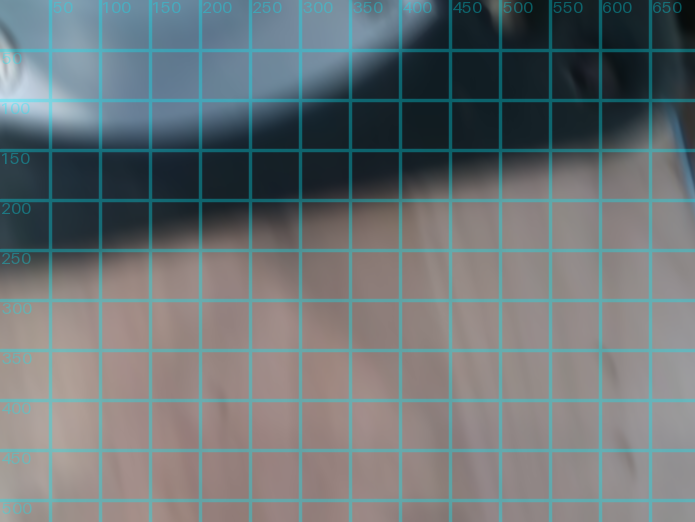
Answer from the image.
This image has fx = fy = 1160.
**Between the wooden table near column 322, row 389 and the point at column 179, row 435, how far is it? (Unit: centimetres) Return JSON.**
{"answer_cm": 2.2}

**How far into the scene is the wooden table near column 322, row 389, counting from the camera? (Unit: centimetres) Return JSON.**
{"answer_cm": 17.3}

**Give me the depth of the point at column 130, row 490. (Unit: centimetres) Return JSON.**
{"answer_cm": 17.0}

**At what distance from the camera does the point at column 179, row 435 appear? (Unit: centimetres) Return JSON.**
{"answer_cm": 17.1}

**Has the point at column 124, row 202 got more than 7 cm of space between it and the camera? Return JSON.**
{"answer": true}

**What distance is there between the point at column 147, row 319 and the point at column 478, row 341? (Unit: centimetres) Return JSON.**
{"answer_cm": 5.0}

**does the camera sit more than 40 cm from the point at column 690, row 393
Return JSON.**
{"answer": false}

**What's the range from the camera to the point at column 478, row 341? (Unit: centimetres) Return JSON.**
{"answer_cm": 17.6}

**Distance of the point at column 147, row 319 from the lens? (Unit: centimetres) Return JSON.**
{"answer_cm": 17.2}

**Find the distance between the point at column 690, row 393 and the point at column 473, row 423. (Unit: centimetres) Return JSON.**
{"answer_cm": 3.4}

